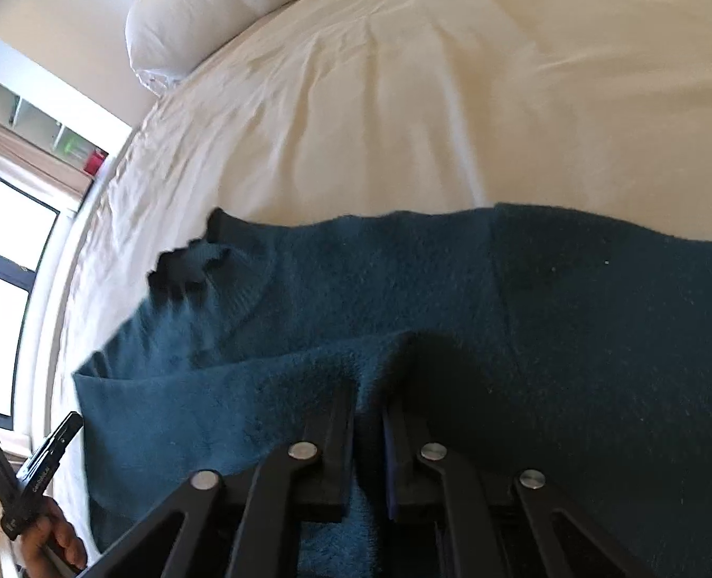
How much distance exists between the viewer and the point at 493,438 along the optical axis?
0.092m

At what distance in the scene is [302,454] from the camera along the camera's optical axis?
72 millimetres

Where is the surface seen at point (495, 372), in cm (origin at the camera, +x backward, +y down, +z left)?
(-9.8, 2.7, -4.6)

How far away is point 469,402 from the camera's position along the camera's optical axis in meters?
0.100

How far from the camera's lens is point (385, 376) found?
0.341 feet

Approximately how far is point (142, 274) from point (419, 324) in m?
0.307

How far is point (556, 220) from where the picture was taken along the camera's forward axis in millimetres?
101

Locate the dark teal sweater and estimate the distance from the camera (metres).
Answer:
(551, 320), 0.093 metres

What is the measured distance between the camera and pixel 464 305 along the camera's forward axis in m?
0.110

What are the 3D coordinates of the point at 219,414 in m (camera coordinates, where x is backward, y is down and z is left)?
(-0.157, 0.067, 0.075)

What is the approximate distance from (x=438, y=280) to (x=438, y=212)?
0.121 feet

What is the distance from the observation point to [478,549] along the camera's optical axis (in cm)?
4.2

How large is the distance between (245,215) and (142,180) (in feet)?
1.359

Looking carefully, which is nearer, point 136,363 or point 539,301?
point 539,301

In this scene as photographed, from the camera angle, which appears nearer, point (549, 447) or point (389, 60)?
point (549, 447)

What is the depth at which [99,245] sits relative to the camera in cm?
49.4

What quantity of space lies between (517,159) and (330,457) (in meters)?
0.140

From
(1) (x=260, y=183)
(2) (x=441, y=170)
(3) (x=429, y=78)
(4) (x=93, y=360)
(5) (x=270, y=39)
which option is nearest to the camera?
(2) (x=441, y=170)
